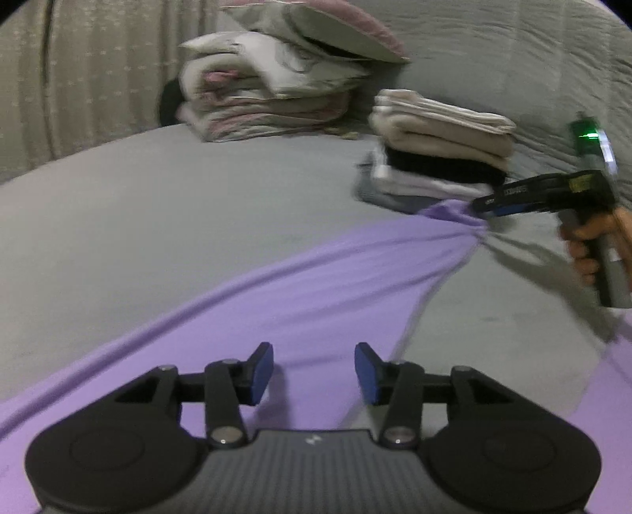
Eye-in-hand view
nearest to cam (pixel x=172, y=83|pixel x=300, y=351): pixel x=300, y=351
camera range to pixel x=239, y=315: 20.9 centimetres
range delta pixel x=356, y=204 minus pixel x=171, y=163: -15.9 centimetres
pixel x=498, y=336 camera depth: 20.3 centimetres
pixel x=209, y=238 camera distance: 29.7 centimetres
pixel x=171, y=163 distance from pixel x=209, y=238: 38.2 centimetres
